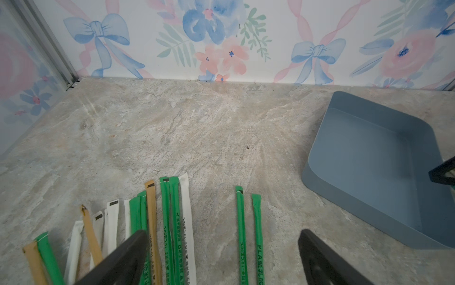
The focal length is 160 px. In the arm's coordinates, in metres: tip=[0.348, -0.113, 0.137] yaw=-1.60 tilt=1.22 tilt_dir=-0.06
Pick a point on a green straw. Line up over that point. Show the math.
Green straw: pixel (239, 190)
Where the gripper would land: (218, 268)
Error right in the image ≈ 0.029 m
Error up in the image ≈ 0.090 m
Image right, in the arm's axes = (cos(yaw), sin(yaw)) = (cos(-1.60), sin(-1.60)) = (-0.029, -1.000)
Image up, in the arm's axes = (-sin(yaw), cos(yaw)) = (1.000, -0.029)
Move = error right × image right + error up × image up = 0.029 × (-0.029, -1.000) + 0.090 × (1.000, -0.029) = (0.089, -0.032) m
New position = tip + move = (0.348, -0.113) + (0.089, -0.032) = (0.437, -0.145) m
Distance to move = √(0.089² + (-0.032)²) = 0.095 m
Lined up already (within 0.02 m)? 0.095 ≥ 0.02, so no
